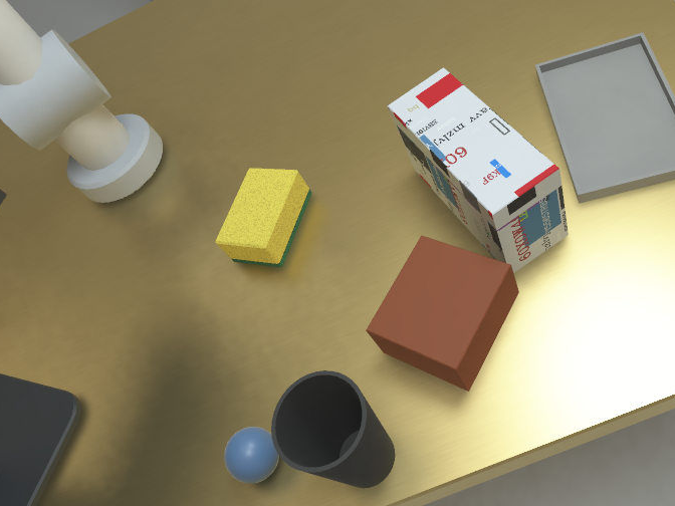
the box located at (445, 310) / the sponge located at (264, 217) distance	0.215 m.
camera-to-box located at (445, 310) distance	0.478 m.
the sponge located at (264, 217) z-depth	0.610 m.
